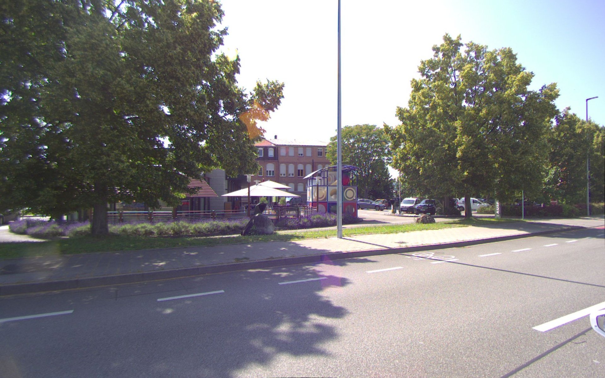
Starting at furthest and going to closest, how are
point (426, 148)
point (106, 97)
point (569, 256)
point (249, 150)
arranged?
point (426, 148) > point (249, 150) > point (569, 256) > point (106, 97)

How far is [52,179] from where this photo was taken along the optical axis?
8541mm

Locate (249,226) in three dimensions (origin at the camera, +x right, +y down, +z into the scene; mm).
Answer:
(-2009, 1229, 11324)

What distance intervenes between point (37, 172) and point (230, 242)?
583 centimetres

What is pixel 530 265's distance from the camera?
688cm

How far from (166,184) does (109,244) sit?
12.3ft

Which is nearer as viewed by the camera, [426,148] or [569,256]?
[569,256]

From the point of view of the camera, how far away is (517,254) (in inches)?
322

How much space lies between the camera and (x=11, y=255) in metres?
6.62

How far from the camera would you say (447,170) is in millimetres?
17823

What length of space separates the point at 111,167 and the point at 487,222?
56.5 feet

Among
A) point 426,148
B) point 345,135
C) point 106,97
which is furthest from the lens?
point 345,135

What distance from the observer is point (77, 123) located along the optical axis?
24.5ft

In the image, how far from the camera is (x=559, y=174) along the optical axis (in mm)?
29283

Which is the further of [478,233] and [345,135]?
[345,135]

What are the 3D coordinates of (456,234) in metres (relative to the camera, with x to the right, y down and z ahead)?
(5.64, 1.54, 11.54)

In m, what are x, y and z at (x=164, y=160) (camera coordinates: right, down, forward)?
(-4.09, -0.87, 9.07)

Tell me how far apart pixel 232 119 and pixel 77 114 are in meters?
4.53

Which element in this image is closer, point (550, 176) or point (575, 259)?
point (575, 259)

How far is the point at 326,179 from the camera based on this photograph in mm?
26532

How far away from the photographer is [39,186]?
8.59 meters

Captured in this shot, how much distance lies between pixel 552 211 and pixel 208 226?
27608mm

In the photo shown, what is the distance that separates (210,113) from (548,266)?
9745 mm
